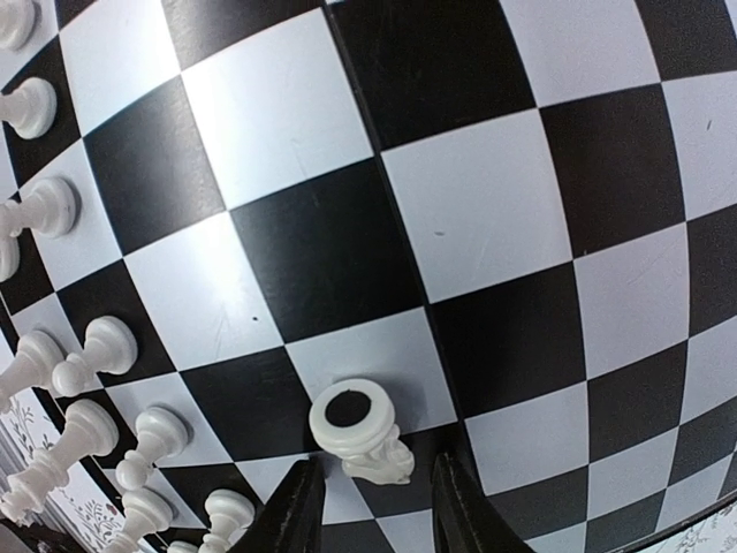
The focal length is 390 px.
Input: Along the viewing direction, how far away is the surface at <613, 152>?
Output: about 67 mm
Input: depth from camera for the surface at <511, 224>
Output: about 73 mm
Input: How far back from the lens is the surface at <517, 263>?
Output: about 75 mm
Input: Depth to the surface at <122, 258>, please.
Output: about 81 mm
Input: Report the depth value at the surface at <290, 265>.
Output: about 79 mm
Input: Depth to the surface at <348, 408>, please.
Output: about 81 mm
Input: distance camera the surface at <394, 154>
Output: about 71 mm
